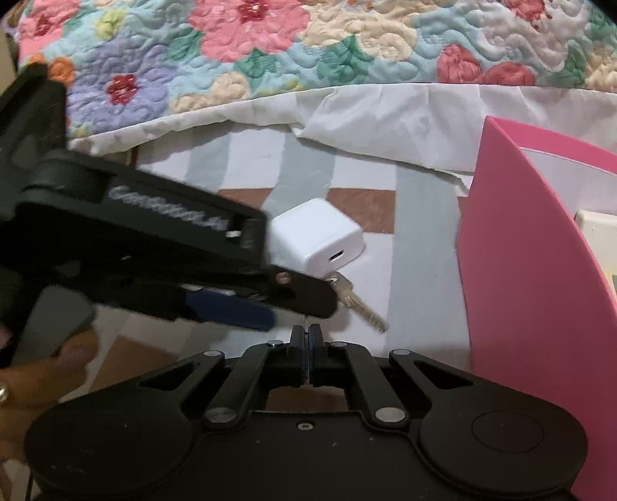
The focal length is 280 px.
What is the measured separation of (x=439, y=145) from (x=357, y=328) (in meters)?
0.21

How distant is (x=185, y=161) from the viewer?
1.147 feet

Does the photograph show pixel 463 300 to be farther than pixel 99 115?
No

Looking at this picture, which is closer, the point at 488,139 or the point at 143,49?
the point at 488,139

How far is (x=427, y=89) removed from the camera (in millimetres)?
226

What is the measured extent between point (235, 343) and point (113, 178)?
14.4 cm

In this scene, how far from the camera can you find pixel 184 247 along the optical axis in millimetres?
67

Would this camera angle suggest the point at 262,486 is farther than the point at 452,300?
No

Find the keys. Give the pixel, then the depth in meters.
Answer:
(357,299), 0.187 meters

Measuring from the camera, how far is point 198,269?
0.258 feet

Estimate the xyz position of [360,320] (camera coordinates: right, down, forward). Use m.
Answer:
(0.036, 0.034, 0.181)

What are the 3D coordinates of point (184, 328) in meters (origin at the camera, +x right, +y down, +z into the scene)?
(-0.089, 0.045, 0.197)

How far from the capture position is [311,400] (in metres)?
0.15

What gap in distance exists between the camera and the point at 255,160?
1.076 feet

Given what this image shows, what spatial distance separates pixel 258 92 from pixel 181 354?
28.4 cm

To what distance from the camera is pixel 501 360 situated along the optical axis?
10.4 cm

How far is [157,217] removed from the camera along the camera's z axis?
2.51 inches

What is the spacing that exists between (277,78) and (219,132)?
0.11 metres
